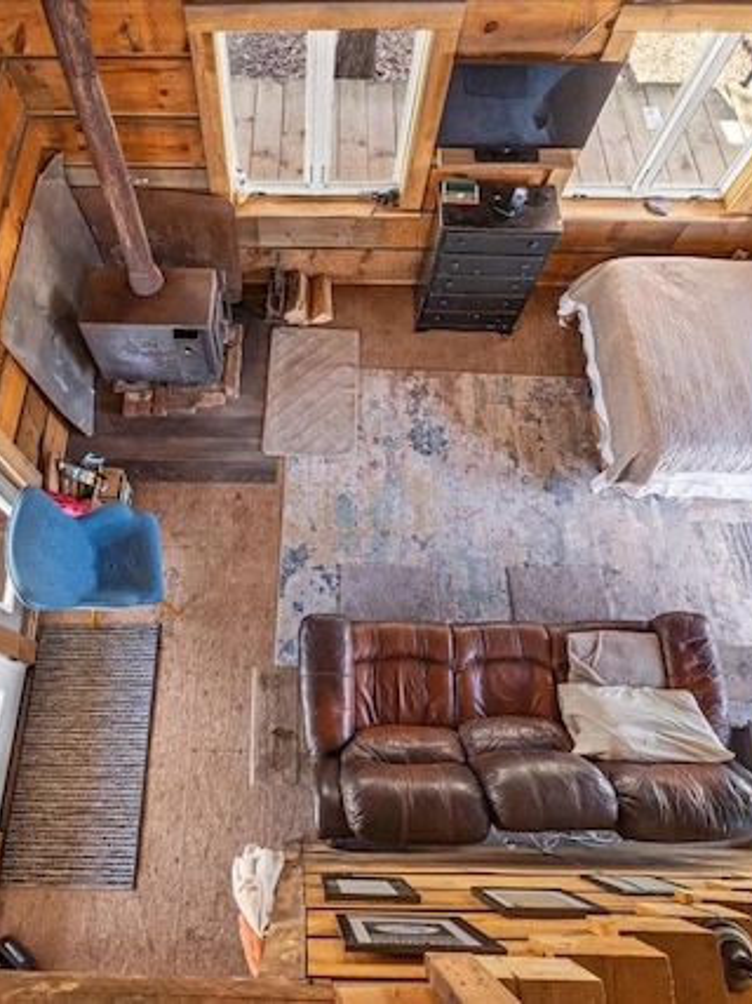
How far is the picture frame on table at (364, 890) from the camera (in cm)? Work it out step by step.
Opposite edges: (322, 887), (416, 890)
Actual size ≈ 25.3 cm
Size in pixels = √((416 - 322)² + (890 - 887)²) = 94 px
Focal length ≈ 620 px
Depth = focal length · actual size / size in pixels = 620 · 25.3 / 94 = 166.9 cm
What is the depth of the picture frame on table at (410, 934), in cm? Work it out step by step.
Opposite edges: (342, 940), (501, 944)
Actual size ≈ 32.5 cm
Size in pixels = √((501 - 342)² + (944 - 940)²) = 159 px
Depth = focal length · actual size / size in pixels = 620 · 32.5 / 159 = 126.7 cm
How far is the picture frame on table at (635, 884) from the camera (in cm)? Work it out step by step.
Opposite edges: (587, 880), (674, 883)
Actual size ≈ 24.3 cm
Size in pixels = √((674 - 587)² + (883 - 880)²) = 87 px
Depth = focal length · actual size / size in pixels = 620 · 24.3 / 87 = 173.2 cm
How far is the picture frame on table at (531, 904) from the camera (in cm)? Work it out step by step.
Opposite edges: (472, 888), (607, 912)
Actual size ≈ 32.8 cm
Size in pixels = √((607 - 472)² + (912 - 888)²) = 137 px
Depth = focal length · actual size / size in pixels = 620 · 32.8 / 137 = 148.4 cm
